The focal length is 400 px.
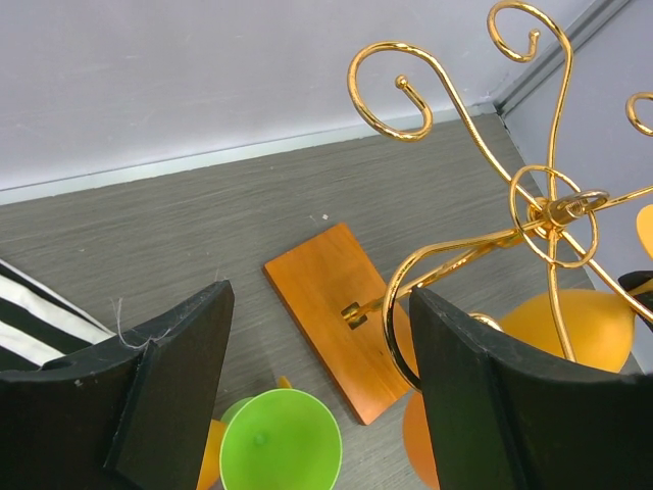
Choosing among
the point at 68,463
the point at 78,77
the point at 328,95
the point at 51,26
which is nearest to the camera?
the point at 68,463

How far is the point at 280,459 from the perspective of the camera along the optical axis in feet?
1.111

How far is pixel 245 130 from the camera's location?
1.693 ft

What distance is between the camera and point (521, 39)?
22.79 inches

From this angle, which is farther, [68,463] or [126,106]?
[126,106]

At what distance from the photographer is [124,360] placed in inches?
2.93

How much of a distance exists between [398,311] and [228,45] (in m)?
0.347

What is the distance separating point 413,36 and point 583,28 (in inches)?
11.93

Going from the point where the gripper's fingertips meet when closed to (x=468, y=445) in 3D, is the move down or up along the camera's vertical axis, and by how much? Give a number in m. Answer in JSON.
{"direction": "down", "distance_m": 0.028}

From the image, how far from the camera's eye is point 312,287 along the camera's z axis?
46.8 cm

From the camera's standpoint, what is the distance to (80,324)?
1.268 ft

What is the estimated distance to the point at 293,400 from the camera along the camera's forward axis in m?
0.298

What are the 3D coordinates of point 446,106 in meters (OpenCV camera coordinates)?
(0.203, -0.238, 0.673)

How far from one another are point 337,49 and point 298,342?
33.5cm

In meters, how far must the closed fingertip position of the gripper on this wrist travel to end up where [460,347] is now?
0.065

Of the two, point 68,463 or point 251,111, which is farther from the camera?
point 251,111

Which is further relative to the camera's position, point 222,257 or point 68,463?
point 222,257

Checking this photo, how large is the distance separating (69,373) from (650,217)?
0.272m

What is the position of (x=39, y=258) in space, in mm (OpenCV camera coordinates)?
(-299, 12, 410)

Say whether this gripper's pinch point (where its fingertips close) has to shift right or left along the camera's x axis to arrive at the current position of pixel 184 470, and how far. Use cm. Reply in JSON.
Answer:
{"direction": "left", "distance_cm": 3.4}

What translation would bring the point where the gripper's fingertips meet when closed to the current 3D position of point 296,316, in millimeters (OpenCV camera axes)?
(-32, 62, 303)

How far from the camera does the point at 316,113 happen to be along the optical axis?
0.547 meters

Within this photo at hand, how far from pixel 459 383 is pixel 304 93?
0.464 meters

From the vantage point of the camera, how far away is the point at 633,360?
602 mm

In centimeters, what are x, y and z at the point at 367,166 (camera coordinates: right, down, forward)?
(6.0, -11.6, 57.9)

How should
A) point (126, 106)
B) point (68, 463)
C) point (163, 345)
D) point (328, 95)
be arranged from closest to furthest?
point (68, 463) → point (163, 345) → point (126, 106) → point (328, 95)

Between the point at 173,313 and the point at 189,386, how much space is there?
20mm
